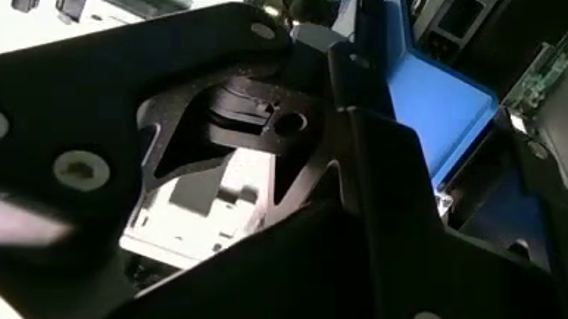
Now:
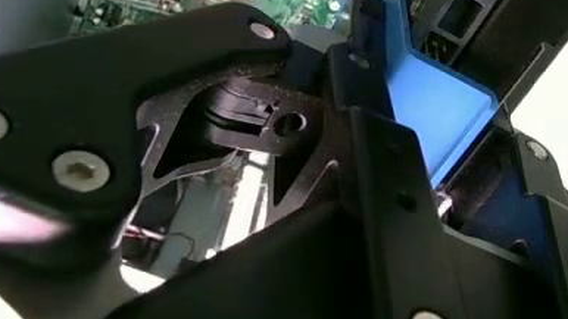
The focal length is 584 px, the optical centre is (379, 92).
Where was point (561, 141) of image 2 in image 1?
out of view
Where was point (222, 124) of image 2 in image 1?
on the gripper
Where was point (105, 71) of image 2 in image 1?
on the gripper
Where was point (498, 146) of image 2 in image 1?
on the gripper
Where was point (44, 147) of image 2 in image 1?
on the gripper
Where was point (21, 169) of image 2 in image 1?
on the gripper
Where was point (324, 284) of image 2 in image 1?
on the gripper
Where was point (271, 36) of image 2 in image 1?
on the gripper
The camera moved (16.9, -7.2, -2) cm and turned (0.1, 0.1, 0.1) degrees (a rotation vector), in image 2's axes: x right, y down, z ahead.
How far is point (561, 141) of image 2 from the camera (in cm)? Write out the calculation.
In image 1: out of view, so can't triangulate
Depth ≈ 51.8 cm
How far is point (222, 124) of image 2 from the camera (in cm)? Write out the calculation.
In image 1: it moves with the camera, so can't triangulate
Depth ≈ 11.0 cm
